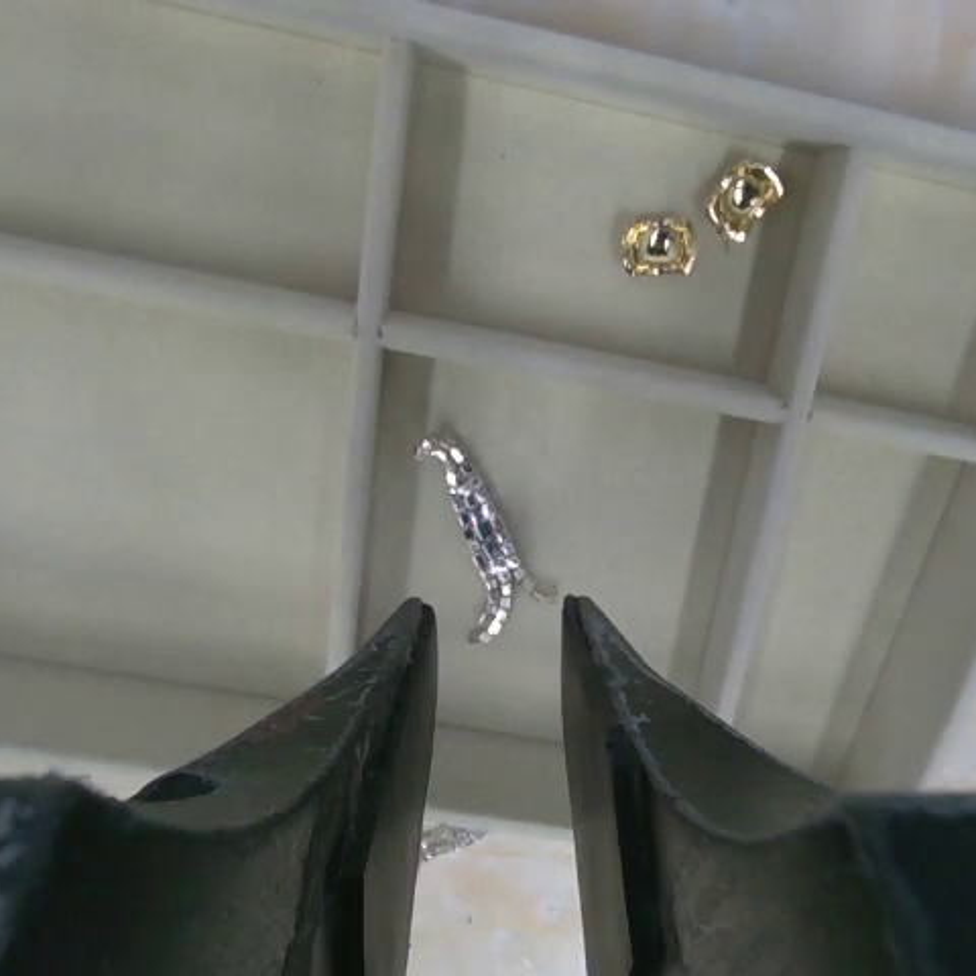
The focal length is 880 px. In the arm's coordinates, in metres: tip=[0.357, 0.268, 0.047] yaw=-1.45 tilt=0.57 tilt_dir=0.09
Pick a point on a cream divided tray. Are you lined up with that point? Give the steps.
Cream divided tray: pixel (110, 255)
Going straight down, the gripper lands at: (497, 562)
Error right in the picture ≈ -0.068 m
Error up in the picture ≈ 0.058 m
Picture right, in the arm's axes = (cos(yaw), sin(yaw)) = (cos(-1.45), sin(-1.45)) = (0.121, -0.993)
Picture up, in the arm's axes = (-sin(yaw), cos(yaw)) = (0.993, 0.121)
Move = error right × picture right + error up × picture up = -0.068 × (0.121, -0.993) + 0.058 × (0.993, 0.121) = (0.049, 0.075) m
Target = tip + move = (0.357, 0.268) + (0.049, 0.075) = (0.406, 0.343) m
Distance to move = √(0.049² + 0.075²) = 0.090 m
Lined up (within 0.02 m)? 0.090 ≥ 0.02, so no
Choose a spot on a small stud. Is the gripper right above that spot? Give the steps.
Small stud: pixel (751, 188)
Going straight down, the gripper lands at: (497, 562)
Error right in the picture ≈ 0.043 m
Error up in the picture ≈ 0.070 m
Picture right, in the arm's axes = (cos(yaw), sin(yaw)) = (cos(-1.45), sin(-1.45)) = (0.121, -0.993)
Picture up, in the arm's axes = (-sin(yaw), cos(yaw)) = (0.993, 0.121)
Move = error right × picture right + error up × picture up = 0.043 × (0.121, -0.993) + 0.070 × (0.993, 0.121) = (0.075, -0.034) m
Target = tip + move = (0.357, 0.268) + (0.075, -0.034) = (0.432, 0.234) m
Distance to move = √(0.075² + (-0.034)²) = 0.082 m
Lined up (within 0.02 m)? 0.082 ≥ 0.02, so no
